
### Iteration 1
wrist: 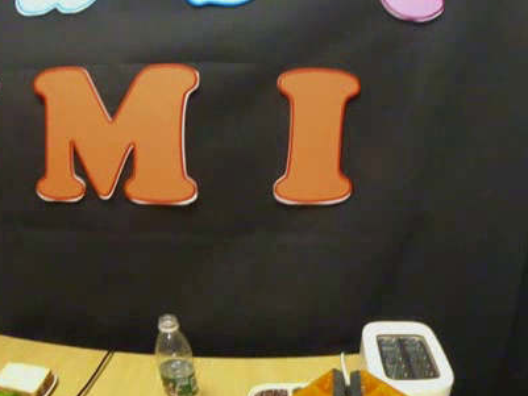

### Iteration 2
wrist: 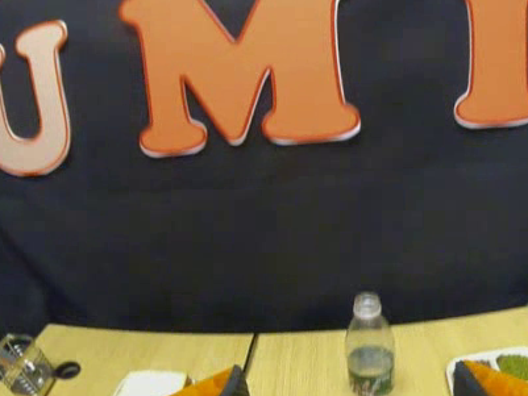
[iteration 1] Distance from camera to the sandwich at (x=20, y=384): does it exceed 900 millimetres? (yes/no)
no
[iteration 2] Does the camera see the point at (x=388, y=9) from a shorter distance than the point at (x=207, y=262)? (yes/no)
yes
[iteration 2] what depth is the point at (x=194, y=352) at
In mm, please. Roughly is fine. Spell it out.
seven hundred two millimetres
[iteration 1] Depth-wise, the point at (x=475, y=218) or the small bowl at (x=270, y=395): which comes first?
the small bowl at (x=270, y=395)
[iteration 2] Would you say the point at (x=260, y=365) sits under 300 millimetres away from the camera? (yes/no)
no
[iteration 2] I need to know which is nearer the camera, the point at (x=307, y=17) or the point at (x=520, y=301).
the point at (x=307, y=17)
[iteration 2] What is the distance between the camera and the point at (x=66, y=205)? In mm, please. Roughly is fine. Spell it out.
seven hundred thirty millimetres
